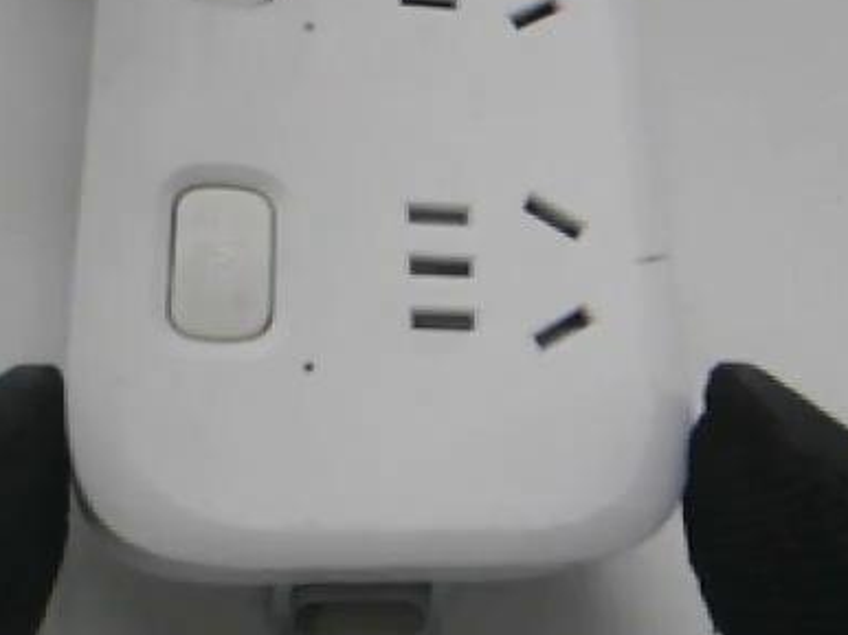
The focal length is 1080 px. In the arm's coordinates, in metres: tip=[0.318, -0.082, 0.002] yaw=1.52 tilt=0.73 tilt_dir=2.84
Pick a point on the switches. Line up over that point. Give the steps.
Switches: at (222, 260)
Going straight down, the gripper lands at: (391, 487)
Error right in the picture ≈ -0.021 m
Error up in the picture ≈ 0.020 m
Picture right, in the arm's axes = (cos(yaw), sin(yaw)) = (cos(1.52), sin(1.52)) = (0.051, 0.999)
Picture up, in the arm's axes = (-sin(yaw), cos(yaw)) = (-0.999, 0.051)
Move = error right × picture right + error up × picture up = -0.021 × (0.051, 0.999) + 0.020 × (-0.999, 0.051) = (-0.021, -0.020) m
New position = tip + move = (0.318, -0.082) + (-0.021, -0.020) = (0.297, -0.102) m
Length of the move = √((-0.021)² + (-0.020)²) = 0.029 m
Lined up already (within 0.02 m)? 0.029 ≥ 0.02, so no
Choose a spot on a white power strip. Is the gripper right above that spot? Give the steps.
White power strip: at (381, 161)
Going straight down, the gripper lands at: (391, 487)
Error right in the picture ≈ -0.005 m
Error up in the picture ≈ 0.032 m
Picture right, in the arm's axes = (cos(yaw), sin(yaw)) = (cos(1.52), sin(1.52)) = (0.051, 0.999)
Picture up, in the arm's axes = (-sin(yaw), cos(yaw)) = (-0.999, 0.051)
Move = error right × picture right + error up × picture up = -0.005 × (0.051, 0.999) + 0.032 × (-0.999, 0.051) = (-0.032, -0.003) m
New position = tip + move = (0.318, -0.082) + (-0.032, -0.003) = (0.286, -0.085) m
Length of the move = √((-0.032)² + (-0.003)²) = 0.032 m
Lined up (within 0.02 m)? 0.032 ≥ 0.02, so no
